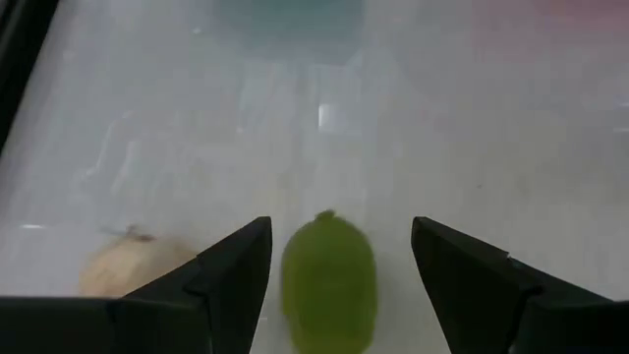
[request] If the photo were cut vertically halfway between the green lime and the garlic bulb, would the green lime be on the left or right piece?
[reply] Right.
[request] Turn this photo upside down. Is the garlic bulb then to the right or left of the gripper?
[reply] Right.
